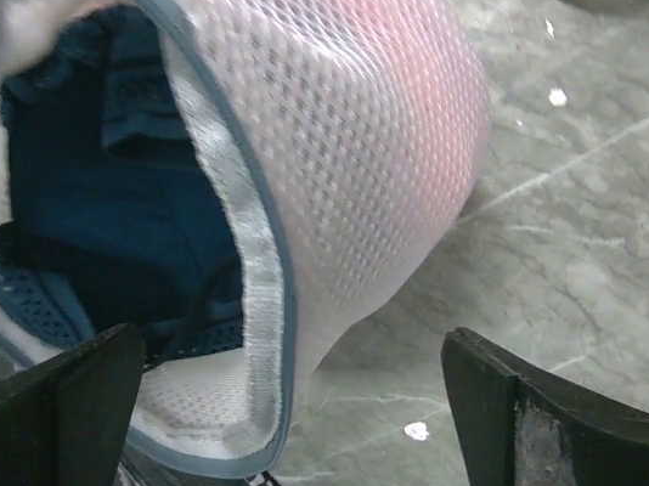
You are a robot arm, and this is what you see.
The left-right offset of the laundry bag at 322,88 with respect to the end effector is 8 millimeters to the right.
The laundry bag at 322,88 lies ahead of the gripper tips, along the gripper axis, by 10 millimeters.
